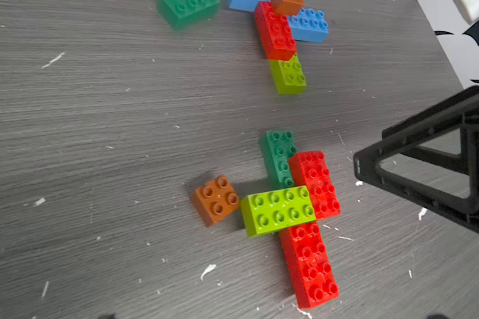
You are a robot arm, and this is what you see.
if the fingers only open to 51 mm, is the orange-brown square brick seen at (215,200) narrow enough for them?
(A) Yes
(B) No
A

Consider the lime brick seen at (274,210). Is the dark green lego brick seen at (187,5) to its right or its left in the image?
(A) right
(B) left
B

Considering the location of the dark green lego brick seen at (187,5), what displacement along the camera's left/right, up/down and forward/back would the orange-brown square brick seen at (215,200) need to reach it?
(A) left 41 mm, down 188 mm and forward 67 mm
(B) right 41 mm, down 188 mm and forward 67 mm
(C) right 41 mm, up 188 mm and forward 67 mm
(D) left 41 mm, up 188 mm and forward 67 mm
D

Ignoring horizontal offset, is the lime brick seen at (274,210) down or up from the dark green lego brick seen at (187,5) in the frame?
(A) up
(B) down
B

